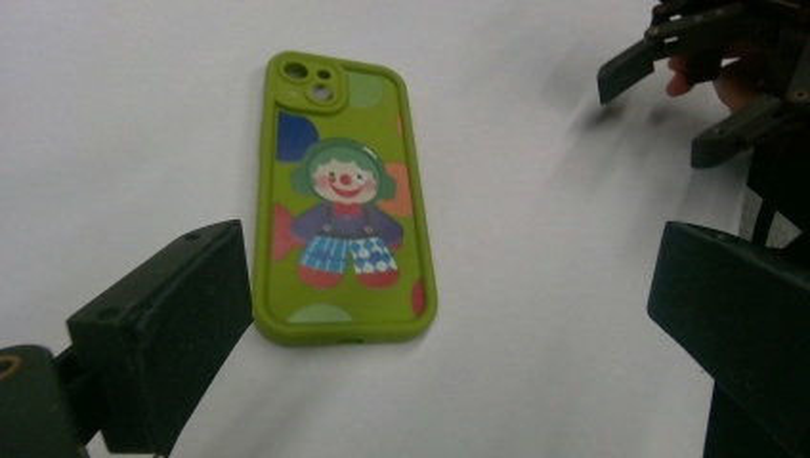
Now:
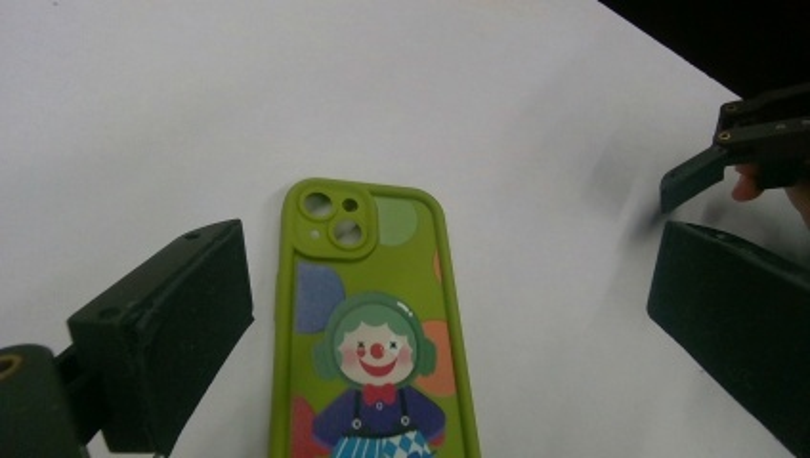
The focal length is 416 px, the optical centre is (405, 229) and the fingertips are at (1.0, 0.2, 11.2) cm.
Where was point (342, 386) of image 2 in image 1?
[316, 201]
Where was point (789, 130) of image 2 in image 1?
[706, 20]
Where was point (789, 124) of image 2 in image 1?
[706, 15]
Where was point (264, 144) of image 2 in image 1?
[249, 29]
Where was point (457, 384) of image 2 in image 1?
[414, 208]
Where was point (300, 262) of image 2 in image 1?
[281, 112]
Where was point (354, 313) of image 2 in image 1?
[326, 152]
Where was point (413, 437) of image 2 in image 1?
[375, 241]
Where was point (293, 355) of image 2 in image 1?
[274, 176]
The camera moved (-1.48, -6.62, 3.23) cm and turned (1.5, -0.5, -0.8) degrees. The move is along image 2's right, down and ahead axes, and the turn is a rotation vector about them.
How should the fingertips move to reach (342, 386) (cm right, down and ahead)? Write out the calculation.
Match in image 1: (316, 201)
Lens distortion: small
With the camera's turn undone = (316, 201) rotated by (-1.5, 0.5, 0.8) degrees = (320, 211)
Disparity in y = 211 − 386 = -175 px
Pixels from centre = 211 − 229 = -18 px
Depth = (focal length × move down − pixels from centre × move ahead) / disparity = (416 × (-6.62) − (-18) × 3.23) / (-175) = (-2753.92 − (-58.14)) / (-175) = -2695.78 / (-175) = 15.4 cm
Right of the camera = (x − centre x) × depth / focal length = (342 − 405) × 15.4 / 416 = -2.3 cm
Down from the camera = (y − centre y) × depth / focal length = (386 − 229) × 15.4 / 416 = 5.8 cm
From the fingertips = (right, down, depth) − fingertips = (-2.3, 5.8, 15.4) − (1.0, 0.2, 11.2) = (-3.3, 5.6, 4.2) cm
Would the fingertips close on that exact spot? no
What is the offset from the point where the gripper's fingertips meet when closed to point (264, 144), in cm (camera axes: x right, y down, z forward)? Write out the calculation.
Match in image 1: (249, 29)
Lens distortion: small
With the camera's turn undone = (249, 29) rotated by (-1.5, 0.5, 0.8) degrees = (258, 41)
Disparity in y = 41 − 144 = -103 px
Pixels from centre = 41 − 229 = -188 px
Depth = (focal length × move down − pixels from centre × move ahead) / disparity = (416 × (-6.62) − (-188) × 3.23) / (-103) = (-2753.92 − (-607.24)) / (-103) = -2146.68 / (-103) = 20.8 cm
Right of the camera = (x − centre x) × depth / focal length = (264 − 405) × 20.8 / 416 = -7.1 cm
Down from the camera = (y − centre y) × depth / focal length = (144 − 229) × 20.8 / 416 = -4.2 cm
From the fingertips = (right, down, depth) − fingertips = (-7.1, -4.2, 20.8) − (1.0, 0.2, 11.2) = (-8.1, -4.4, 9.6) cm
Would the fingertips close on that exact spot? no
